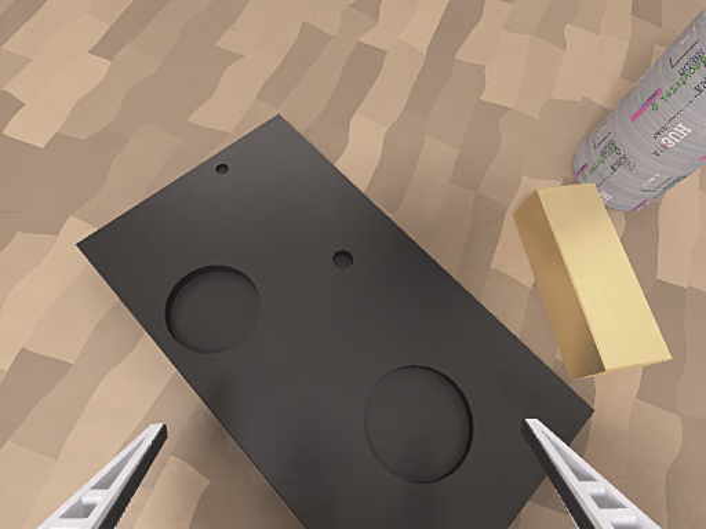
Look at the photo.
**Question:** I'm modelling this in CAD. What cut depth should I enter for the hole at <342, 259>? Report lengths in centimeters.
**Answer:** 0.6 cm

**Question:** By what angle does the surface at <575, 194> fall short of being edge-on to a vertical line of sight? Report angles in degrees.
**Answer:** 90 degrees

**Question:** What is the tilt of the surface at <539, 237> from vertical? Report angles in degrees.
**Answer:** 0 degrees

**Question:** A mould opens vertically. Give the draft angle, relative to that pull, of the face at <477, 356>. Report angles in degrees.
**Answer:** 90 degrees

